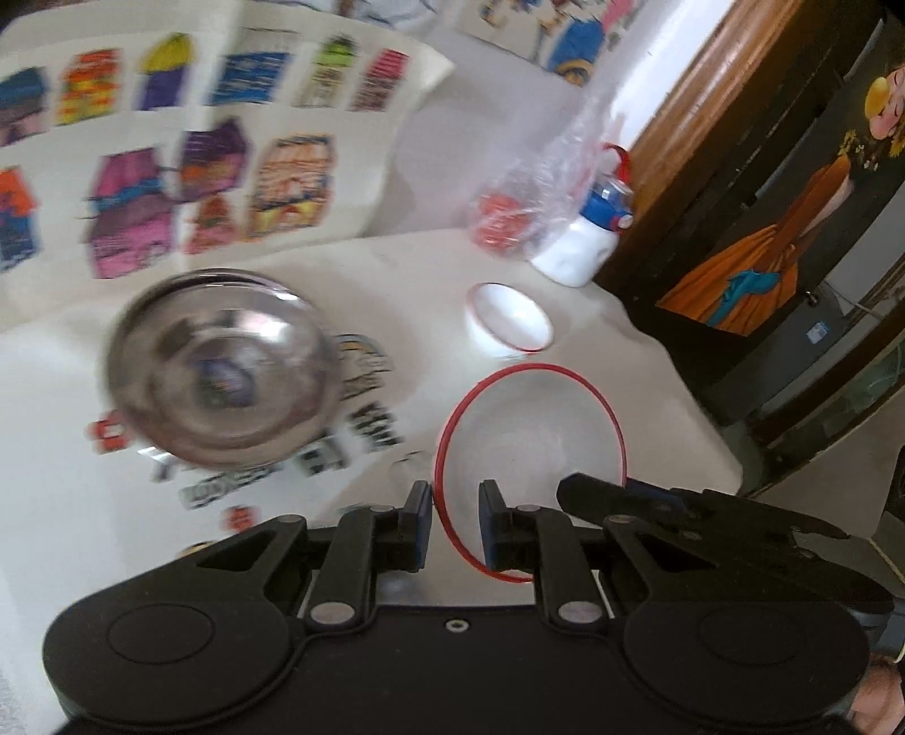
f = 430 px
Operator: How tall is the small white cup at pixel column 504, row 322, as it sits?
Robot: 3.4 cm
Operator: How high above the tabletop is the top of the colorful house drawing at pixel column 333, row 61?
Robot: 20.4 cm
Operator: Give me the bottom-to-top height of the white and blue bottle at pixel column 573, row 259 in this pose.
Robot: 14.8 cm
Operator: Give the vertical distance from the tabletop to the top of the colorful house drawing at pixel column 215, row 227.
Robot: 6.5 cm
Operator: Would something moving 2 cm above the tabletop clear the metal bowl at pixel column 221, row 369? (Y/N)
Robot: N
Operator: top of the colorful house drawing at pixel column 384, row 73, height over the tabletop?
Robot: 19.9 cm
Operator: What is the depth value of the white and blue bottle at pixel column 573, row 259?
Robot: 50.6 cm
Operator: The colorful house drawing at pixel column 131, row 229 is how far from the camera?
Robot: 23.2 cm
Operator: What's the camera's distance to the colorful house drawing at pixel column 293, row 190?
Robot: 31.8 cm
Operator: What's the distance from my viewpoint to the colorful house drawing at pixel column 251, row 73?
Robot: 20.3 cm
